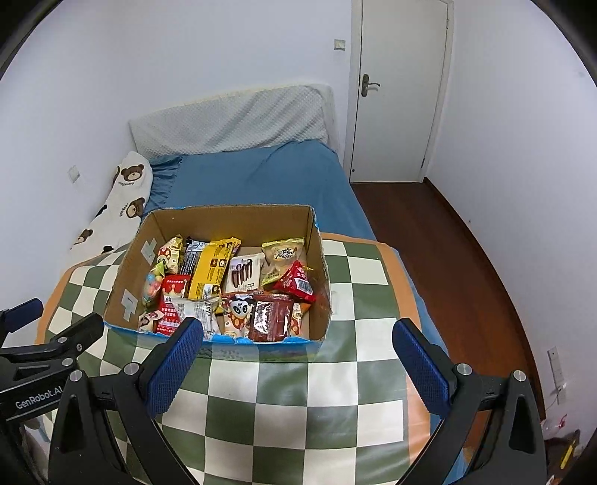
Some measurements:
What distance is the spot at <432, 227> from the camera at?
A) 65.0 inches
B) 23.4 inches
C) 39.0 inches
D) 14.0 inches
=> A)
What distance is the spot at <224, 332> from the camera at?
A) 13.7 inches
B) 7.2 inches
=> A)
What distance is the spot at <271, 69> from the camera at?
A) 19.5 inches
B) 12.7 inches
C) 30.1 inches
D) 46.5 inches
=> D)
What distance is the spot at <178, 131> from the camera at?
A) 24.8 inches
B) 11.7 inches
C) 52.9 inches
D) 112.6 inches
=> C)
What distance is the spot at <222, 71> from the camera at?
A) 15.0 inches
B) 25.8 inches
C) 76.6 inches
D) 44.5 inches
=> D)
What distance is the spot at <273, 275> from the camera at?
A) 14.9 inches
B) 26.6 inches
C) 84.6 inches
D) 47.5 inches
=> A)
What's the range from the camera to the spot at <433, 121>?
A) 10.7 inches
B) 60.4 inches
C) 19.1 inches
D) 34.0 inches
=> B)
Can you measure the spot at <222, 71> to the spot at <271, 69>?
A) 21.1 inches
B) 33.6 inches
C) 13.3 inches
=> C)
